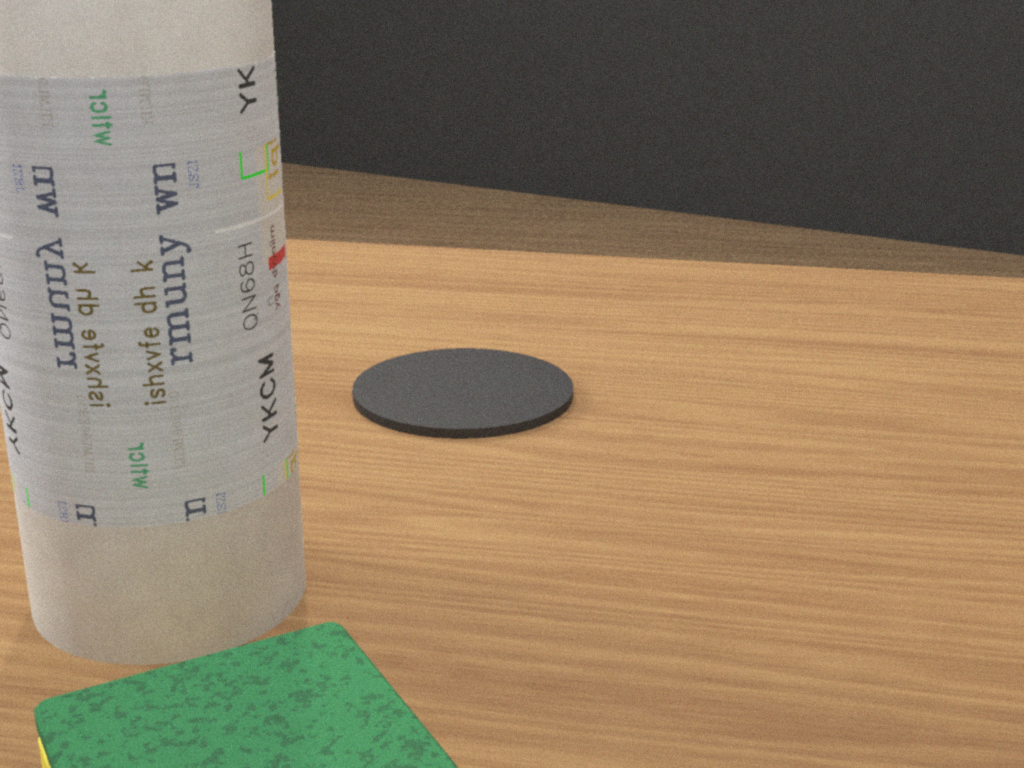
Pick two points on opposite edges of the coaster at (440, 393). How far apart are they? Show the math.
True size ≈ 8.5 cm
Endpoints: (352, 393), (573, 393)
Size in the image = 573 - 352 = 221 px
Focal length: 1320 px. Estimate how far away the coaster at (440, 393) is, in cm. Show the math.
Depth = focal length × true size / size in the image = 1320 × 8.5 / 221 = 50.8 cm
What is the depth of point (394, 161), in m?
4.07
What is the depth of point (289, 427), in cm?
35.3
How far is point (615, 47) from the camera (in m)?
3.61
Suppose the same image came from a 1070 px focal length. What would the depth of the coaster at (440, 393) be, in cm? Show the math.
Depth = focal length × true size / size in the image = 1070 × 8.5 / 221 = 41.2 cm
